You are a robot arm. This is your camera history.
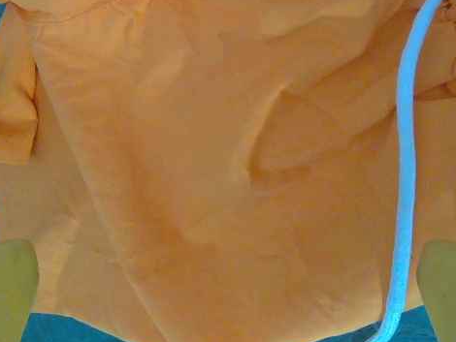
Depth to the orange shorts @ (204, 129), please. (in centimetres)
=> 19.4cm
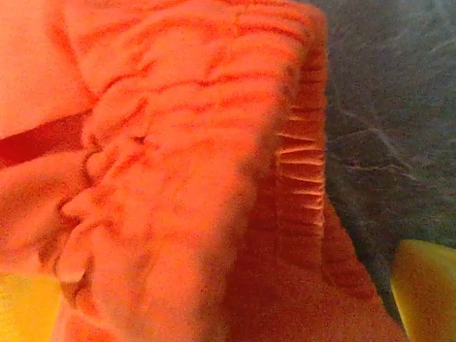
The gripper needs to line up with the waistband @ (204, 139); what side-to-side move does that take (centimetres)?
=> 0.4cm left
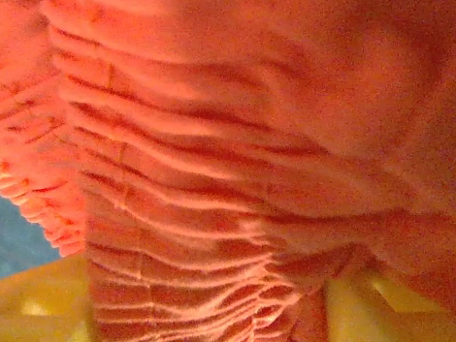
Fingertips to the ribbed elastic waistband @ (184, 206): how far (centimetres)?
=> 3.4cm
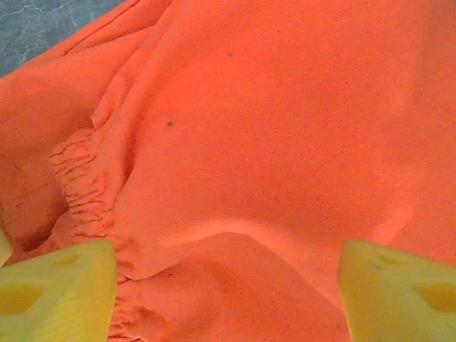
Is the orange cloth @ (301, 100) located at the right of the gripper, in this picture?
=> Yes
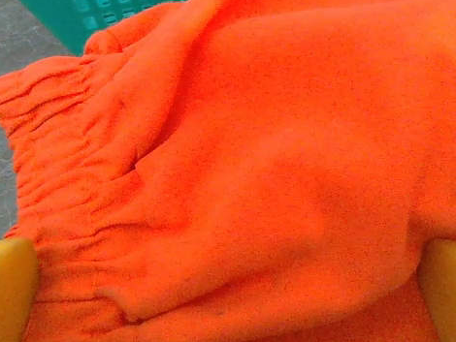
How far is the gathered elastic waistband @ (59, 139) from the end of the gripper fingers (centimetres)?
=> 5.2cm
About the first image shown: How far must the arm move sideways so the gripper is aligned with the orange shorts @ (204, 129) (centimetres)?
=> 1.2cm left
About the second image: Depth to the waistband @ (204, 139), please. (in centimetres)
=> 6.6cm
